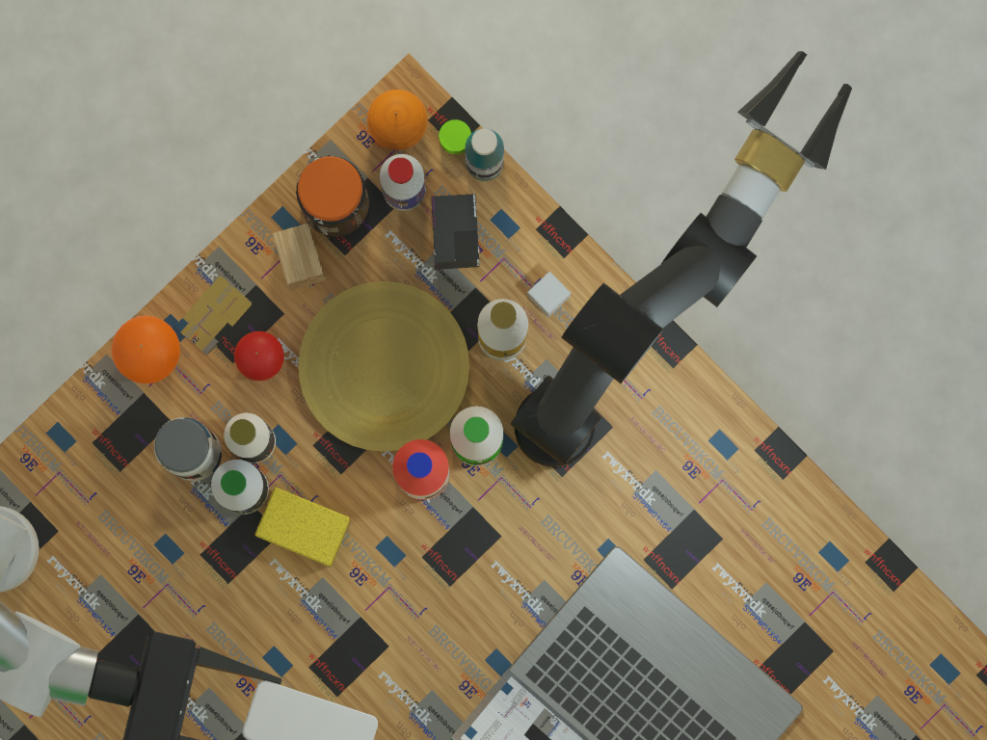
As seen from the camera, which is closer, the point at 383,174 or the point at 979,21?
the point at 383,174

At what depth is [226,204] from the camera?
419.6 cm

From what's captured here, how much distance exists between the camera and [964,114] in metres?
4.212

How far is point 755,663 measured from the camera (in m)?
3.325

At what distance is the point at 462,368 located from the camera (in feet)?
10.976

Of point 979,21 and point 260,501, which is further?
point 979,21

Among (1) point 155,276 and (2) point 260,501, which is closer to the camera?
(2) point 260,501

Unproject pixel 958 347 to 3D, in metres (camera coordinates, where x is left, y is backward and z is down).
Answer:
(-0.715, -4.176, -0.035)

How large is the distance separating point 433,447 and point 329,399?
0.593ft

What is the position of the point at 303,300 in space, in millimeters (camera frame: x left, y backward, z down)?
(236, -3368, -87)

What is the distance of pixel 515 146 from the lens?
4206 millimetres

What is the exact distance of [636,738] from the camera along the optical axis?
3303 mm

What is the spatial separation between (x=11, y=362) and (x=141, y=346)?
95.1 cm

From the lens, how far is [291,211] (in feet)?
11.085

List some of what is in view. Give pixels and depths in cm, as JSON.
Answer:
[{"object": "phone", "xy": [303, 717], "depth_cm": 301.4}, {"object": "bottle", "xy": [250, 437], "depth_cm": 318.7}]

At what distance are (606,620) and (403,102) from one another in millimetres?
680

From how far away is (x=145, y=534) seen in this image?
131.46 inches

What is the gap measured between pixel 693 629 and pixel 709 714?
0.105 m
